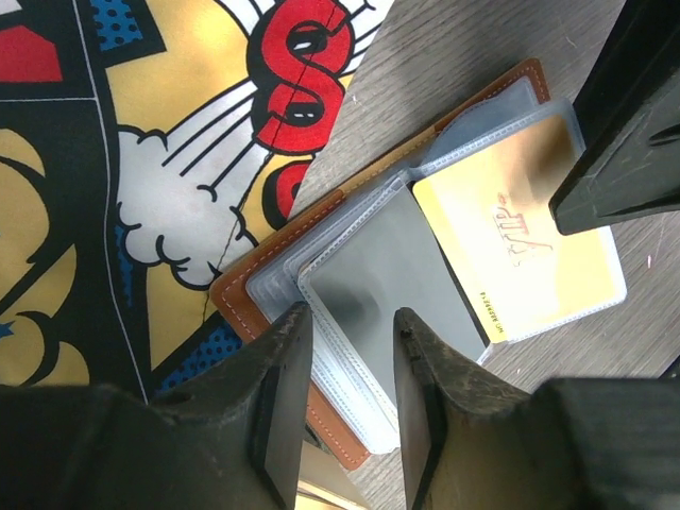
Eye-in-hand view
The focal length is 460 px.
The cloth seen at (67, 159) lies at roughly 109 mm from the camera.
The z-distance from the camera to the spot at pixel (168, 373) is 138 mm.
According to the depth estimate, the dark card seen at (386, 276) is 160 mm from the camera.
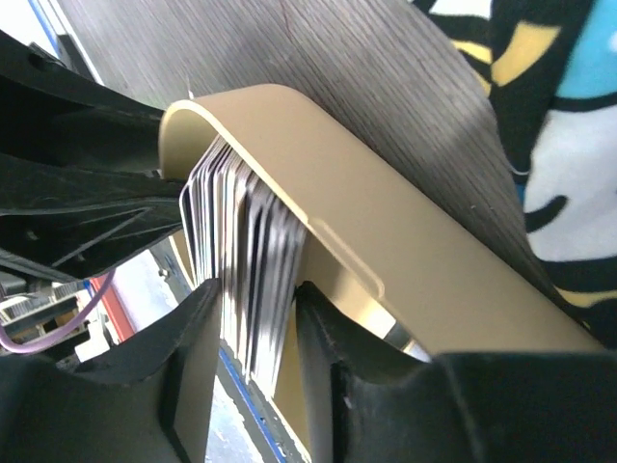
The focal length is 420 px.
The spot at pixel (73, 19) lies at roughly 332 mm from the camera.
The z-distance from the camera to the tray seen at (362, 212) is 110 mm.
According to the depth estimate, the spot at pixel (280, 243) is 128 mm from the camera.
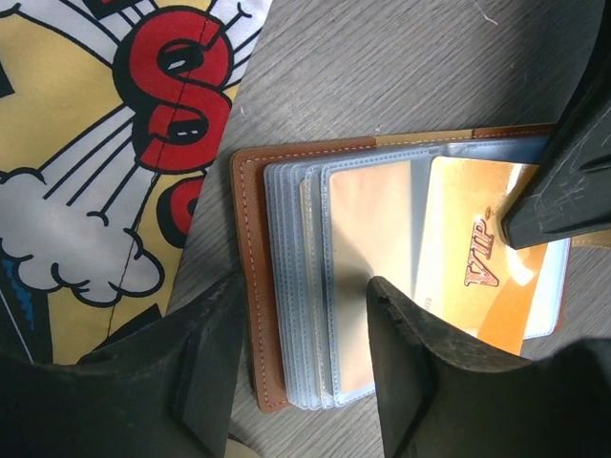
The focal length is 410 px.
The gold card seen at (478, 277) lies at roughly 164 mm from the camera.
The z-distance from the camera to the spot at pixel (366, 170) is 139 mm.
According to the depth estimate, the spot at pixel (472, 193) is 155 mm from the camera.
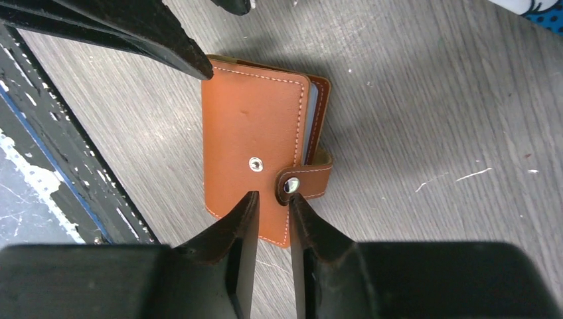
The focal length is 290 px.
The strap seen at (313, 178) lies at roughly 157 mm from the camera.
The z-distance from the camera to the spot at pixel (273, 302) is 259 mm.
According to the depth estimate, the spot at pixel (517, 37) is 122 mm from the camera.
